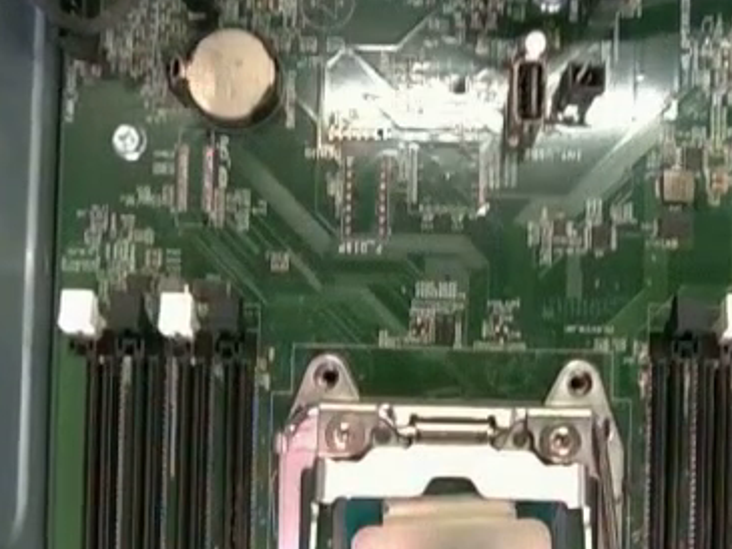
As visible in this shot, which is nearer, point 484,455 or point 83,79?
point 484,455

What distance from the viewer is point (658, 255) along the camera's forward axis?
0.176 meters

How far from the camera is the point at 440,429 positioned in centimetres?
16.8

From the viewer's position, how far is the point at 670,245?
0.176m

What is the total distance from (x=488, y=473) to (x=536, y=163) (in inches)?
2.75

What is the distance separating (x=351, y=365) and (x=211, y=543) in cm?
5.0

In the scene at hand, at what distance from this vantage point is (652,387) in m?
0.170

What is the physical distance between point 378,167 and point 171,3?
0.199 ft

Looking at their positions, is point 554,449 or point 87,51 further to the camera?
point 87,51

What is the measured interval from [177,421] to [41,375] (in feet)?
0.105

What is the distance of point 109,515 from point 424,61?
0.123 meters

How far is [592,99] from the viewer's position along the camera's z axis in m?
0.178

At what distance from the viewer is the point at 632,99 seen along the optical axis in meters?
0.180

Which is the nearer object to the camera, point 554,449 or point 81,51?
point 554,449

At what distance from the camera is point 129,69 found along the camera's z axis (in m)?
0.188

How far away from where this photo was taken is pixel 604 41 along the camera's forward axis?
0.599 feet

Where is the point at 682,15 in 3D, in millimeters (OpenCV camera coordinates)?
(72, -58, 182)

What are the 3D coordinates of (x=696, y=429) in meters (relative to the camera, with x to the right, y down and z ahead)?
(0.072, 0.034, 0.167)

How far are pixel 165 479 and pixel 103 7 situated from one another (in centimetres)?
10.8

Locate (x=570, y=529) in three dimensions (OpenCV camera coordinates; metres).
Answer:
(0.044, 0.055, 0.166)

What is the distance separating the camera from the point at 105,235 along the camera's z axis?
7.24 inches
